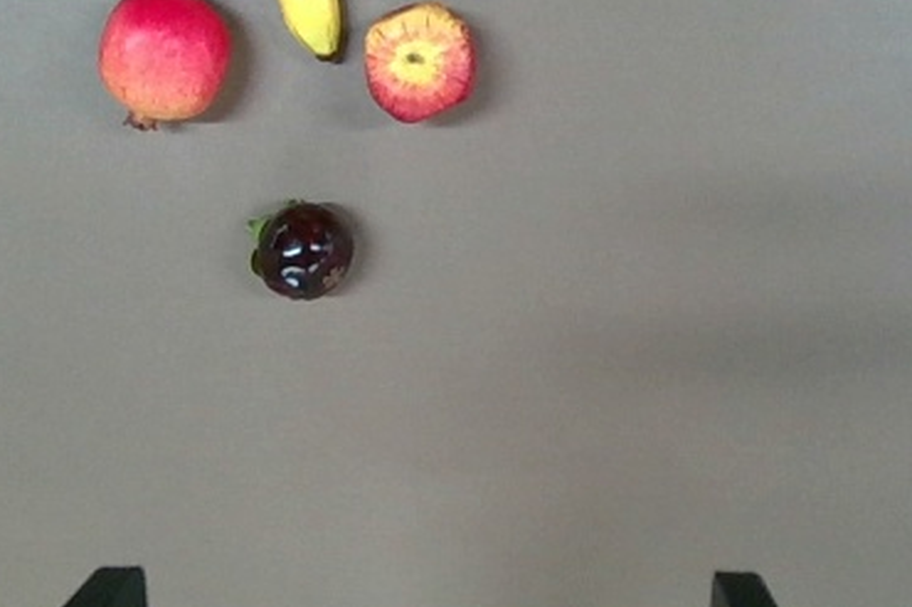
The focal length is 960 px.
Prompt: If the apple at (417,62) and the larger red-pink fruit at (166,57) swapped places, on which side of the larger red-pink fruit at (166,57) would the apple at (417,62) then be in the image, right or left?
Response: Left.

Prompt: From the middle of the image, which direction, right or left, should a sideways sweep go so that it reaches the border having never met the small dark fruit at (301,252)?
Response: Right.

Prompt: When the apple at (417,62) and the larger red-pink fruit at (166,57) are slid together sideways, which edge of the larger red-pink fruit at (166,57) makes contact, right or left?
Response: Right.

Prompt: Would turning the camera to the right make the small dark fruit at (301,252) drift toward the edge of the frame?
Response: Yes.

